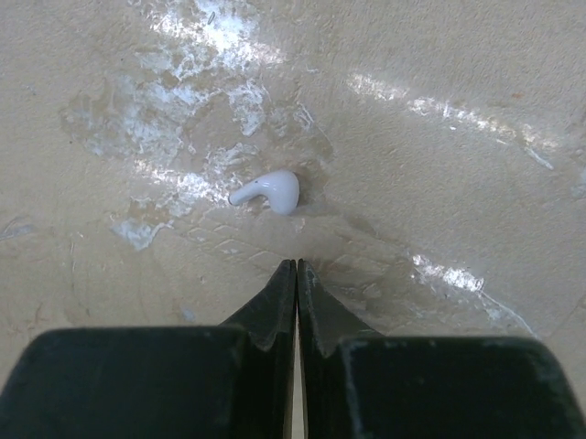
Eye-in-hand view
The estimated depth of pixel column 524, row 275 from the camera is 145 mm.
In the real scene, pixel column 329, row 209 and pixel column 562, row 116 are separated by 93 mm, point to point.
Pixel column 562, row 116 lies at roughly 129 mm from the camera.
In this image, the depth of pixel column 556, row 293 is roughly 144 mm.
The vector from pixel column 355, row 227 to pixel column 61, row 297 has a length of 160 mm.
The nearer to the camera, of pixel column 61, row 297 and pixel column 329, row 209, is pixel column 329, row 209.
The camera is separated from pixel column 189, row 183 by 161 mm.
